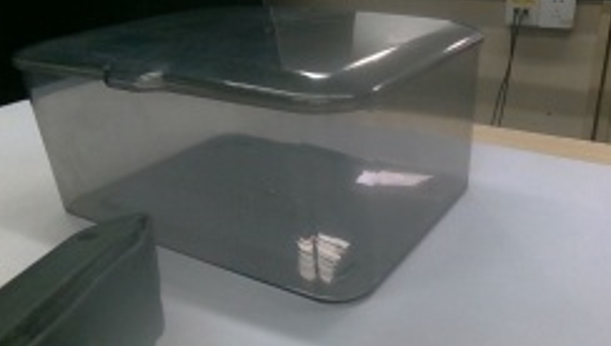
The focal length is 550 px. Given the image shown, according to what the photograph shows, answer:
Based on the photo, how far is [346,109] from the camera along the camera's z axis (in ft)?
0.696

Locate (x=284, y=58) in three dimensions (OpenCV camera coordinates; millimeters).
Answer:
(-9, -52, 256)

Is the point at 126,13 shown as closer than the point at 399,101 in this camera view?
No

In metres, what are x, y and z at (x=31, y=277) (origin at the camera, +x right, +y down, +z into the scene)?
(-0.035, 0.013, 0.073)

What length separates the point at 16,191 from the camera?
1.322ft

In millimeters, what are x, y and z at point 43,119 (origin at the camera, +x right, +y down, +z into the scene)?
(-149, -31, 334)

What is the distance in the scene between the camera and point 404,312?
244mm

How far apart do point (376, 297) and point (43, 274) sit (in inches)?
7.87

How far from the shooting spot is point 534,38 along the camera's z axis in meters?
1.373

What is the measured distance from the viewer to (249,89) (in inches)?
9.09

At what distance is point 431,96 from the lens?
0.268 metres

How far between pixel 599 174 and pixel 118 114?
11.97 inches

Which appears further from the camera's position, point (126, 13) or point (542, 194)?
point (126, 13)

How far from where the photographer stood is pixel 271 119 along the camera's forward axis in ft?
0.748

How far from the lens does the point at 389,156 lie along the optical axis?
0.792ft

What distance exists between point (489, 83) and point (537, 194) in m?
1.229

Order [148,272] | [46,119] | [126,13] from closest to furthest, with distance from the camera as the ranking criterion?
[148,272], [46,119], [126,13]

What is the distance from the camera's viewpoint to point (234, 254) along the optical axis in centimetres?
27.9

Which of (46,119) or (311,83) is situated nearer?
(311,83)

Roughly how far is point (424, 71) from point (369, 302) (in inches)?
4.39

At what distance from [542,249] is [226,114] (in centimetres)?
17.8

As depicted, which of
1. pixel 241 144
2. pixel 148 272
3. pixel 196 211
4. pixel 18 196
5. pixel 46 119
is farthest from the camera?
pixel 18 196

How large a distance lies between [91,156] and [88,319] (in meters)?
0.264
